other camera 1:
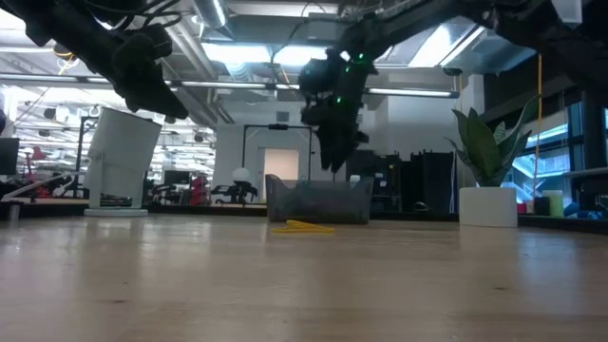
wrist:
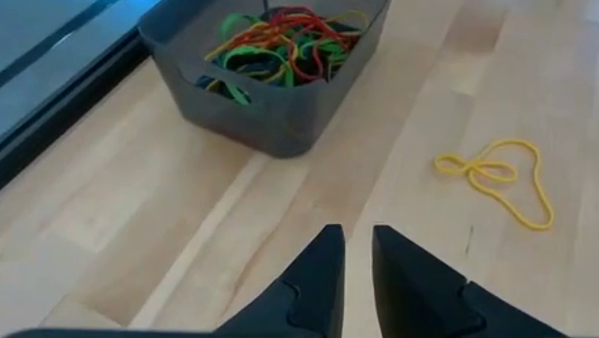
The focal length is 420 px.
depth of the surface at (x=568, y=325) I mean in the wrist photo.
0.252 m
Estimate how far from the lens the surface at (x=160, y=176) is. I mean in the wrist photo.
0.315 m
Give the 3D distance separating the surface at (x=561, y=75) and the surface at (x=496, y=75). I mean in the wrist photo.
0.063 m
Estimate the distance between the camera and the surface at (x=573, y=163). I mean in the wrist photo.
0.327 m
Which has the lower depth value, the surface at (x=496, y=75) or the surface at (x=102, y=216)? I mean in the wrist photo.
The surface at (x=102, y=216)
